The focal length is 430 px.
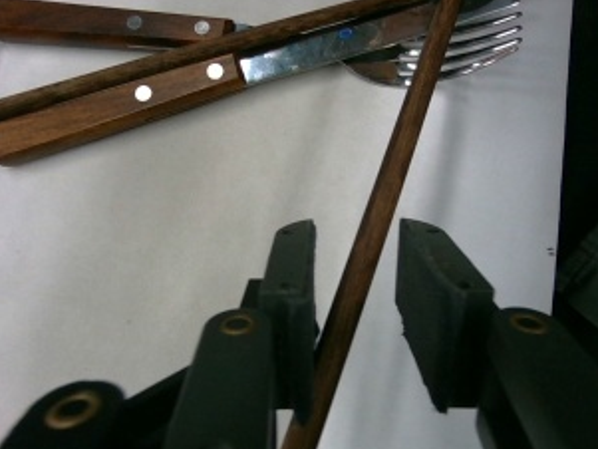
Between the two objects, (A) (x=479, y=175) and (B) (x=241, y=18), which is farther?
(B) (x=241, y=18)

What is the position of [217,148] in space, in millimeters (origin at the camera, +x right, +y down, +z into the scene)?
(-30, -29, 165)

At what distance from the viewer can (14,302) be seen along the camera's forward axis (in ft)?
0.523

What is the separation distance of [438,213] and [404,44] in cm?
6.5

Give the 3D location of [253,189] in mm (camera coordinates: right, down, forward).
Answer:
(-17, -13, 160)

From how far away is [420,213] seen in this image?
153mm

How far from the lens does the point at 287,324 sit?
0.072 metres

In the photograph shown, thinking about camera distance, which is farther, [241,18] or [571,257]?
[571,257]

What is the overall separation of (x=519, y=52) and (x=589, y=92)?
0.084 meters

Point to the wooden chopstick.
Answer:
[376, 225]

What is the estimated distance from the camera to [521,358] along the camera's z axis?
0.060 metres

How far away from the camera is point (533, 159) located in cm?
15.3

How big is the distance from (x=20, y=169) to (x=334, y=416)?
148 mm

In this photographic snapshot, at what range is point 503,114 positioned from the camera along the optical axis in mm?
157

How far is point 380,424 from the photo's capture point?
140mm

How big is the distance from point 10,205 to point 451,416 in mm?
176

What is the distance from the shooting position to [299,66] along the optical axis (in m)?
0.161

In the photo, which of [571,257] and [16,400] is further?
[571,257]
